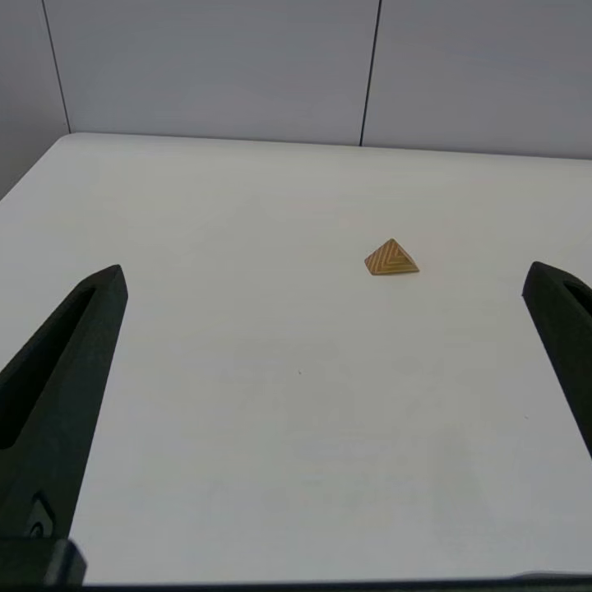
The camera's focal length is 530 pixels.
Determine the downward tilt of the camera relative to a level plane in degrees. approx. 39°
